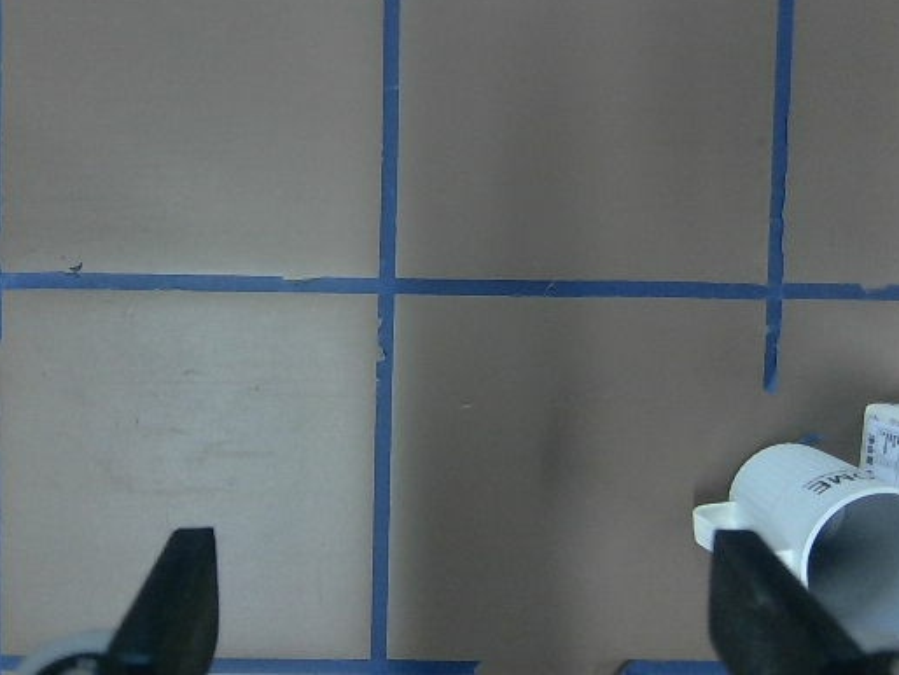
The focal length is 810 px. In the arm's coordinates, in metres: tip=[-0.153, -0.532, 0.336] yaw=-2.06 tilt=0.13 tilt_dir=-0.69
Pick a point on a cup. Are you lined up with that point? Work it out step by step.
Cup: at (866, 542)
Spot straight below the gripper: (406, 360)
Error right in the image ≈ 0.264 m
Error up in the image ≈ -0.109 m
Image right, in the arm's axes = (cos(yaw), sin(yaw)) = (cos(-2.06), sin(-2.06)) = (-0.470, -0.883)
Image up, in the arm's axes = (-sin(yaw), cos(yaw)) = (0.883, -0.470)
Move = error right × image right + error up × image up = 0.264 × (-0.470, -0.883) + (-0.109) × (0.883, -0.470) = (-0.220, -0.182) m
Goal = tip + move = (-0.153, -0.532) + (-0.220, -0.182) = (-0.373, -0.714) m
Length of the move = √((-0.220)² + (-0.182)²) = 0.286 m
Lined up (within 0.02 m)? 0.286 ≥ 0.02, so no
